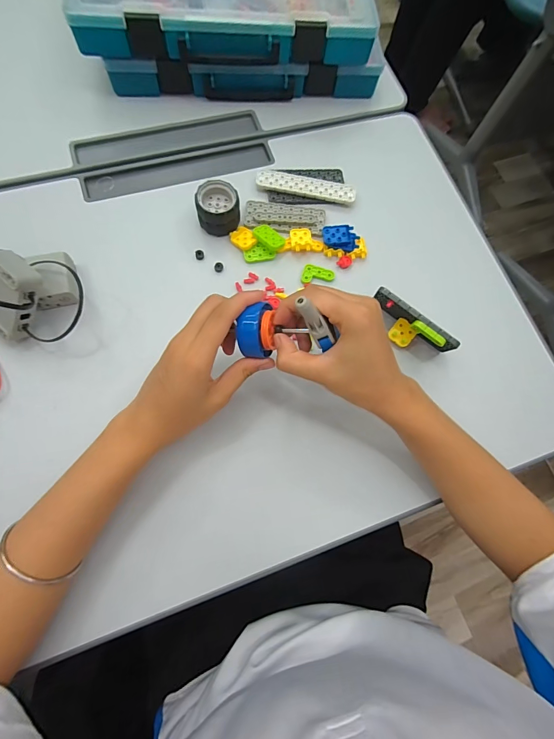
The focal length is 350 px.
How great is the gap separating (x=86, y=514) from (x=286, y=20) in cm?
56.0

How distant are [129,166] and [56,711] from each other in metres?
0.743

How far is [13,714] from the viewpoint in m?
0.249

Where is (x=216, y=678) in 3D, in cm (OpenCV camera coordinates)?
(-6.6, 33.6, 38.3)

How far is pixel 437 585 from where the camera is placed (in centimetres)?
93.4

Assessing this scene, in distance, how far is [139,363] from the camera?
376mm

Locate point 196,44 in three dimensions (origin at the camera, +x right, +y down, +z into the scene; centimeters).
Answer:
(-9.5, -38.6, 41.9)

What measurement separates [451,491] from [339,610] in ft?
0.685

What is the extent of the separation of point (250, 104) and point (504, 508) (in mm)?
574

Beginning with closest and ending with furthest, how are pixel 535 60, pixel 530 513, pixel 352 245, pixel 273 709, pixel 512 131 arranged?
pixel 273 709 → pixel 530 513 → pixel 352 245 → pixel 535 60 → pixel 512 131

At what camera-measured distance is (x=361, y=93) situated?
0.499 metres

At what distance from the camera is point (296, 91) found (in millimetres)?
482

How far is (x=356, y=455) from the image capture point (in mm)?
379

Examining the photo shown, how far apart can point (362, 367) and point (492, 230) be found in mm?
1311

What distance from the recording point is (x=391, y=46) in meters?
1.202

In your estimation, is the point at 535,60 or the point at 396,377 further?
the point at 535,60

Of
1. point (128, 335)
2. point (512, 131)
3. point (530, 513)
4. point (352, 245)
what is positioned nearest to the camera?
point (530, 513)

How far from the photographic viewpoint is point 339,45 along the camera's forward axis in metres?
0.438

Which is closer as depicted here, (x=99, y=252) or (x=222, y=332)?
(x=222, y=332)

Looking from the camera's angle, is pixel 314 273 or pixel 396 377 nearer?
pixel 396 377

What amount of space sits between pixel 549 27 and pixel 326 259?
0.873 m

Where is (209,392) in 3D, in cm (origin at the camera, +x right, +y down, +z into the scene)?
(-5.7, 2.0, 30.1)

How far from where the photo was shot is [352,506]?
1.240 feet
